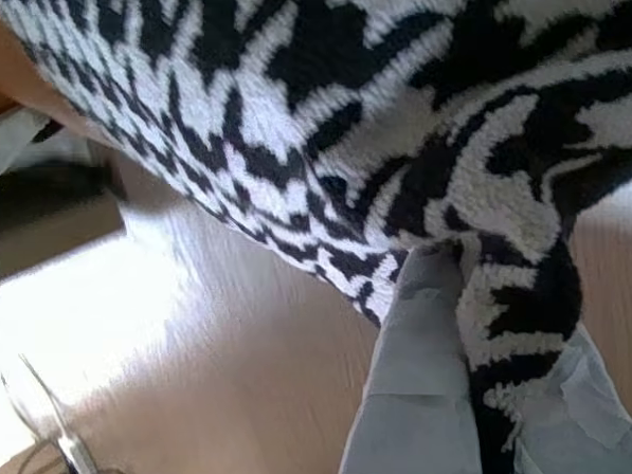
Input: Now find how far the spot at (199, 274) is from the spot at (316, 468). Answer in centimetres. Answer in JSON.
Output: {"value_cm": 22.9}
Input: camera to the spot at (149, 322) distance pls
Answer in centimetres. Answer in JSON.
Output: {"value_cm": 85.5}
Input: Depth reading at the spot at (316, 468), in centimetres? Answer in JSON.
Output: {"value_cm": 69.0}
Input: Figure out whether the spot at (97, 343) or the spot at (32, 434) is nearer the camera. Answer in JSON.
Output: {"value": "spot at (97, 343)"}
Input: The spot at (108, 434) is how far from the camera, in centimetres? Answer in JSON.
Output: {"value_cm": 128.7}
